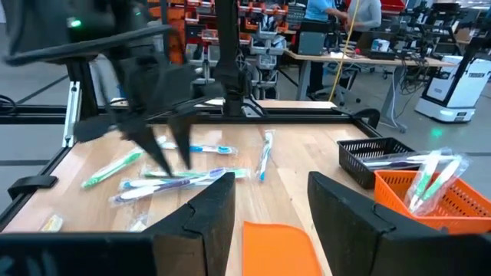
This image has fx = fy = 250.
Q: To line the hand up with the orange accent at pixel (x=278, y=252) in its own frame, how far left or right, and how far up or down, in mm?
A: Aligning the claw with the orange accent at pixel (x=278, y=252) in the gripper frame takes 33 millimetres right and 207 millimetres down.
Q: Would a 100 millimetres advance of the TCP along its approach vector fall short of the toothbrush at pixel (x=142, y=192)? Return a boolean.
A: True
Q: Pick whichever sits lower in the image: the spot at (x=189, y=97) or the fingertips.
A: In the image, the fingertips appear lower than the spot at (x=189, y=97).
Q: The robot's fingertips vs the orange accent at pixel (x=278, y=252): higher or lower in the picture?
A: The robot's fingertips are higher in the picture.
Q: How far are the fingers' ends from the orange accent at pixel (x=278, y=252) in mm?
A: The fingertips are 266 millimetres from the orange accent at pixel (x=278, y=252).
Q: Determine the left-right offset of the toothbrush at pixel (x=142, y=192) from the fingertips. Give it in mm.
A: 184 millimetres left, more or less.
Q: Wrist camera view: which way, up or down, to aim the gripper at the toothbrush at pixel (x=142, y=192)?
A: Needs to go down.
